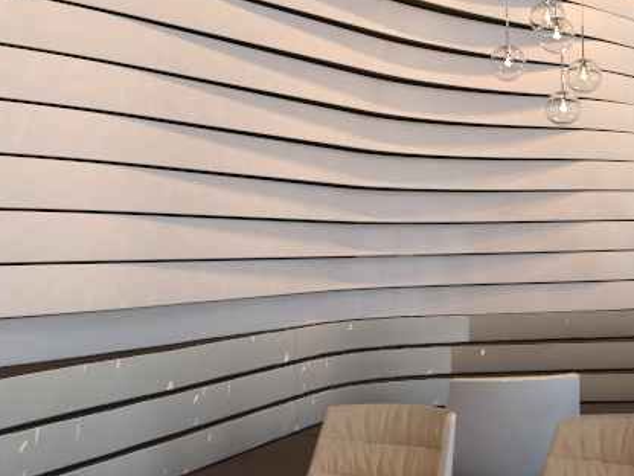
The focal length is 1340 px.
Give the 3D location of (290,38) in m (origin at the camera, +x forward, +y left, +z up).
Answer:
(6.01, 0.11, 0.87)

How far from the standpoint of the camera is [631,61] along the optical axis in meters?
8.26

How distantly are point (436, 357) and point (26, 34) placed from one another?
378cm

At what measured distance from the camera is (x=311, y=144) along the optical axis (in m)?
6.59

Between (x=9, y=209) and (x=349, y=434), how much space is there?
1.43m

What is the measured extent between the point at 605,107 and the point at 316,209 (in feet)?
7.43

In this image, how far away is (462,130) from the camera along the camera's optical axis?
24.6ft

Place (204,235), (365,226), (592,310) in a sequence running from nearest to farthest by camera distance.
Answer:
(204,235)
(365,226)
(592,310)

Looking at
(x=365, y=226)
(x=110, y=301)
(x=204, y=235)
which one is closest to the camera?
(x=110, y=301)

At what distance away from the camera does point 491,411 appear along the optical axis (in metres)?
5.31

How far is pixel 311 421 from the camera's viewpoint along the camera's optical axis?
7001mm

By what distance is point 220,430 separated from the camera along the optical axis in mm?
5887

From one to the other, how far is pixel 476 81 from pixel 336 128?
1.14 meters

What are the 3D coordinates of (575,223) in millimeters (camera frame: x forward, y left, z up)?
(7868, -1529, 88)

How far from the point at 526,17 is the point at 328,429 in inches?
144

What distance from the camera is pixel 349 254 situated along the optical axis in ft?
23.6

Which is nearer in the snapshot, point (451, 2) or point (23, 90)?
point (23, 90)

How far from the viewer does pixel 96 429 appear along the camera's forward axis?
485cm

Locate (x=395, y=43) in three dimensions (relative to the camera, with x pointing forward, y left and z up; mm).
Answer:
(6837, -400, 979)

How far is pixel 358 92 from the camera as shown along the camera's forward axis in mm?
6674

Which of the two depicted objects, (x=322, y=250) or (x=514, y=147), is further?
(x=514, y=147)

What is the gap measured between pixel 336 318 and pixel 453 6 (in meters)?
1.79

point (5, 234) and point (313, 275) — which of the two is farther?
point (313, 275)
